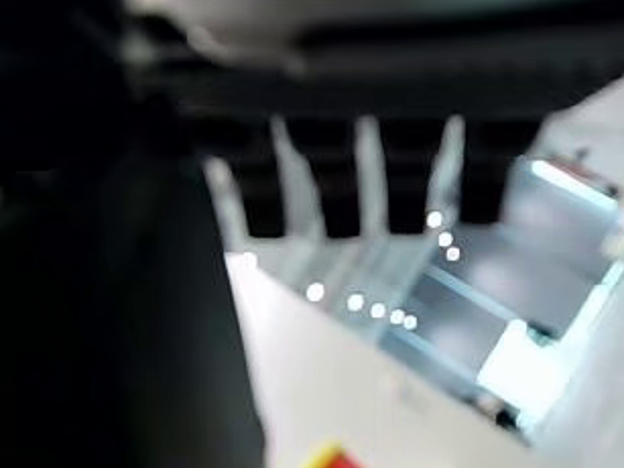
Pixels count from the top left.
1. Is the spot at (421, 165) less than 10cm out from the lens? Yes or no?
No
2. Depth of the spot at (566, 88) from the viewer?
7cm
3. Can you measure the spot at (332, 194) to the spot at (157, 171)?
7cm
4. Of the spot at (332, 194) and the spot at (157, 171), which has the smaller depth?
The spot at (157, 171)
5. depth of the spot at (515, 19)
6cm
6. Would you say the spot at (137, 314) sits under 4cm away from the camera? Yes or no?
No
7. From where this photo was taken, how far away is the spot at (131, 239)?
6cm
